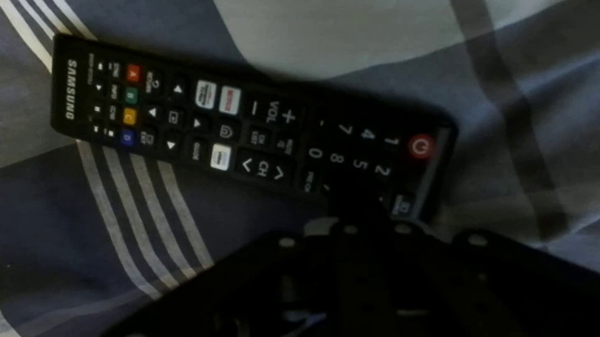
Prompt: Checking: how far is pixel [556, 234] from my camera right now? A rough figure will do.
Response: 16cm

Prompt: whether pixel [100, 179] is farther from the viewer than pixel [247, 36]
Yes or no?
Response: yes

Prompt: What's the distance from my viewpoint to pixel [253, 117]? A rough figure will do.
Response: 17cm

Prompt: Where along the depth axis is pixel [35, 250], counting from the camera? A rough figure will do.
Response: 20cm

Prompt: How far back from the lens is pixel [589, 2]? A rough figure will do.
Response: 14cm

